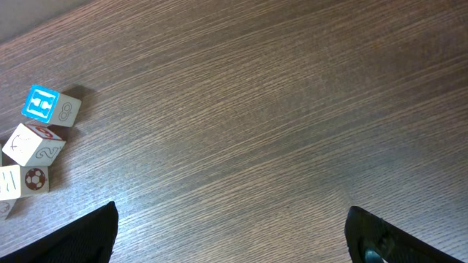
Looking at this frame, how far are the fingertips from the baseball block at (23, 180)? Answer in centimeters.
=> The baseball block at (23, 180) is located 22.2 centimeters from the end effector's fingertips.
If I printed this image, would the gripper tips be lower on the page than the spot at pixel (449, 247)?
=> No.
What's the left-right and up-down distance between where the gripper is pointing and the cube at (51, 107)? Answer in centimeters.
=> The end effector points straight at the cube at (51, 107) after shifting 16.6 centimeters left and 0.2 centimeters up.
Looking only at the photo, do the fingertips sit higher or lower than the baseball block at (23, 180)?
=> The fingertips are lower in the photo.
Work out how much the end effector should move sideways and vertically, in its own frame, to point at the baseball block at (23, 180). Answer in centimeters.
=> Aligning the claw with the baseball block at (23, 180) in the gripper frame takes 18.9 centimeters left and 5.8 centimeters down.
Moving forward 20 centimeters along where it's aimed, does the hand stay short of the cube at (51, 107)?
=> No
